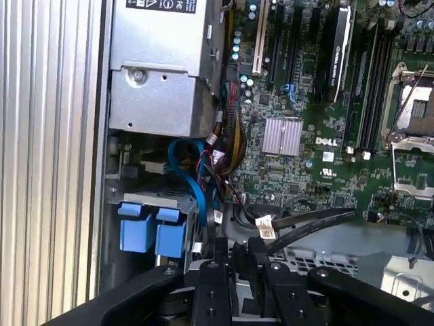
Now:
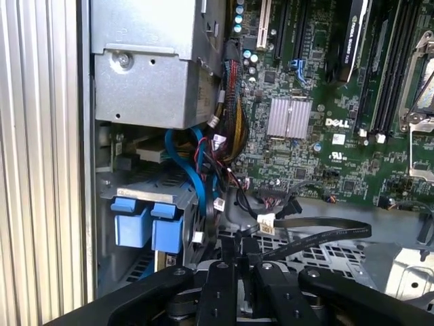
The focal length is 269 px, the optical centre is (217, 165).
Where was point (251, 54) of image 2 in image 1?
[247, 79]
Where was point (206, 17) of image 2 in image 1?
[210, 43]
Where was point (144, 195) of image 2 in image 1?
[150, 200]
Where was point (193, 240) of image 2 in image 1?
[193, 249]
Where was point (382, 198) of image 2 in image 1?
[371, 213]
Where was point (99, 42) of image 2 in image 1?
[117, 60]
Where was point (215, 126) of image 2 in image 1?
[214, 144]
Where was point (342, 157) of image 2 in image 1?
[332, 173]
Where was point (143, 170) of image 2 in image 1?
[146, 182]
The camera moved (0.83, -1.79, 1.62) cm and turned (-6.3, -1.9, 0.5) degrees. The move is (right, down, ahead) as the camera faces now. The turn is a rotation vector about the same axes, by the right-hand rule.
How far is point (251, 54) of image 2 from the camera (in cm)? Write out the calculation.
In image 1: (247, 79)
Lens distortion: small
Corrected for the turn = (247, 79) rotated by (6.3, 1.9, -0.5) degrees = (257, 44)
Shift in y = 44 - 54 = -10 px
Pixels from centre = 44 - 165 = -121 px
Depth = (focal length * move down - pixels from centre * move ahead) / shift = (269 * (-1.79) - (-121) * 1.62) / (-10) = (-481.51 - (-196.02)) / (-10) = -285.49 / (-10) = 28.5 cm
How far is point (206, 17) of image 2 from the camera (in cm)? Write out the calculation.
In image 1: (210, 43)
Lens distortion: small
Corrected for the turn = (210, 43) rotated by (6.3, 1.9, -0.5) degrees = (218, 5)
Shift in x = 218 - 206 = 12 px
Pixels from centre = 218 - 217 = 1 px
Depth = (focal length * move right - pixels from centre * move ahead) / shift = (269 * 0.83 - 1 * 1.62) / 12 = (223.27 - 1.62) / 12 = 221.65 / 12 = 18.5 cm
